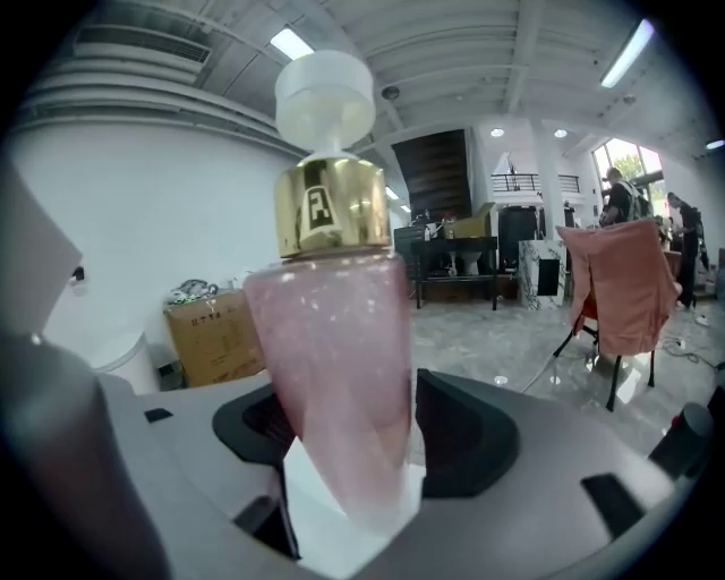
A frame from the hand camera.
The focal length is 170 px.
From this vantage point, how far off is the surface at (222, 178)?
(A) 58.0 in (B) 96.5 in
(A) 58.0 in
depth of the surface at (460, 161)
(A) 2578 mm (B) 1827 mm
(A) 2578 mm
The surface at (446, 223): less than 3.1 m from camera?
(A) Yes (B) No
(A) Yes
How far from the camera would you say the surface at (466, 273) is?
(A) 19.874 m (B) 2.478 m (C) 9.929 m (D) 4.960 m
(B) 2.478 m
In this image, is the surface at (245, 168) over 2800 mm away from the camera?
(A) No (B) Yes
(A) No
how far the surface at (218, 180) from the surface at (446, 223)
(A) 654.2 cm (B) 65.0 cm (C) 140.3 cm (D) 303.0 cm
(D) 303.0 cm
